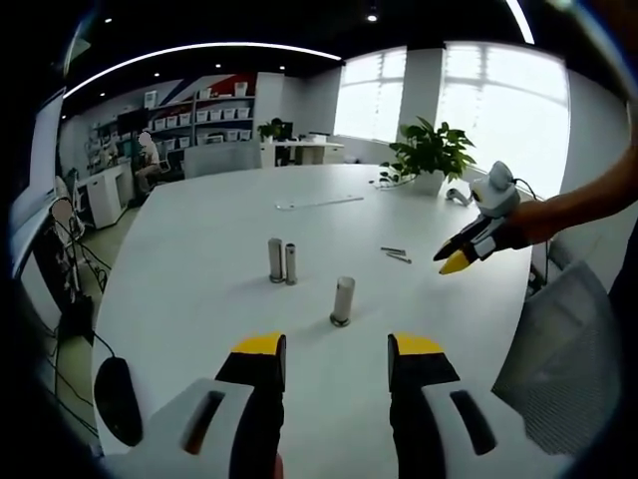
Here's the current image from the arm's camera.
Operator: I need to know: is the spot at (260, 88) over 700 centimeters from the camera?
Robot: No.
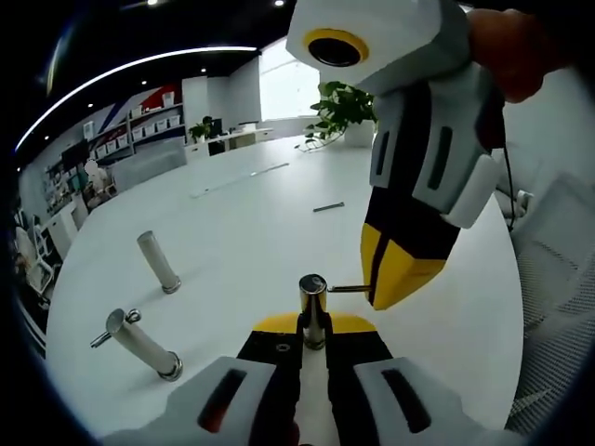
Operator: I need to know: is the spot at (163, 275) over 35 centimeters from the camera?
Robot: No.
